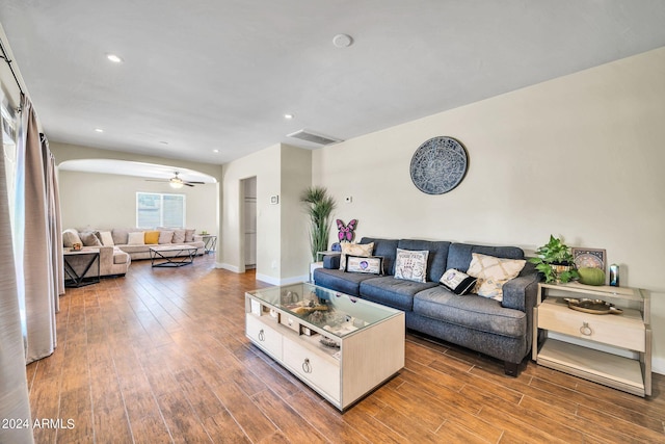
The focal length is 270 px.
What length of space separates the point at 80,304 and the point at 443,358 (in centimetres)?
477

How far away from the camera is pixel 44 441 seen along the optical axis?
1.48 m

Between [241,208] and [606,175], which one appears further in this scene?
[241,208]

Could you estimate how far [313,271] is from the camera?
4.07 m

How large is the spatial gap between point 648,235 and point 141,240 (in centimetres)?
1010

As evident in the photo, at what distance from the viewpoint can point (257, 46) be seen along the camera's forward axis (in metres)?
2.12

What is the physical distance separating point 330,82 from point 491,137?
1.89 metres

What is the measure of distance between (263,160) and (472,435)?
16.3ft

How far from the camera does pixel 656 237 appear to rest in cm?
220

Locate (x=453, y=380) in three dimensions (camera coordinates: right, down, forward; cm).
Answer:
(93, 122, 209)

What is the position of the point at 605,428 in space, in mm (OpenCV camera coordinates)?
(1618, 1226, 1612)

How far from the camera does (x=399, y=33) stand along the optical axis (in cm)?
199

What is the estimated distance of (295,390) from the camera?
1.95m

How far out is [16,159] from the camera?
2.46 meters

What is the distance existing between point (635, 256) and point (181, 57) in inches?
163

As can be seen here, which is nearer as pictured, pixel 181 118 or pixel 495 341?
pixel 495 341

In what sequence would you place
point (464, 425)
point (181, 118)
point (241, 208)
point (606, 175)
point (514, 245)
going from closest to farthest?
point (464, 425) < point (606, 175) < point (514, 245) < point (181, 118) < point (241, 208)

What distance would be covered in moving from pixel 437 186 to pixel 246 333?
2.80 meters

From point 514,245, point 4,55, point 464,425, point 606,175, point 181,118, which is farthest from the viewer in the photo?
point 181,118

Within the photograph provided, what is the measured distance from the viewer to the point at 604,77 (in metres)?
2.40

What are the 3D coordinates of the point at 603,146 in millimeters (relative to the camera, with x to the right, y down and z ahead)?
(2411, -676, 2422)

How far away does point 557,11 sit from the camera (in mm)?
1782

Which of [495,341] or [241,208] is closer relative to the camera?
[495,341]
